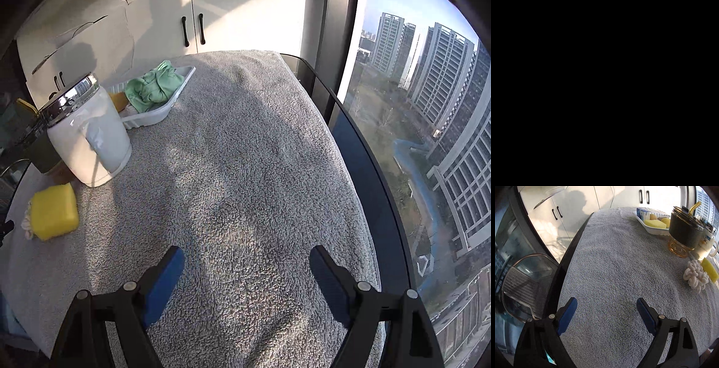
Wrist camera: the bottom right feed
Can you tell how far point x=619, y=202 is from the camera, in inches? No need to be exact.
19 in
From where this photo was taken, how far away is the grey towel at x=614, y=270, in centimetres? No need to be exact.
16 cm
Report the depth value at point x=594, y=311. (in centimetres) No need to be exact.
13 cm
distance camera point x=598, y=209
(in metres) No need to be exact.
0.56 m
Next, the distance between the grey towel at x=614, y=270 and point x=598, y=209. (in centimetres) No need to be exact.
67 cm
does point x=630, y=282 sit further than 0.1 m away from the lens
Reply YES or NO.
YES
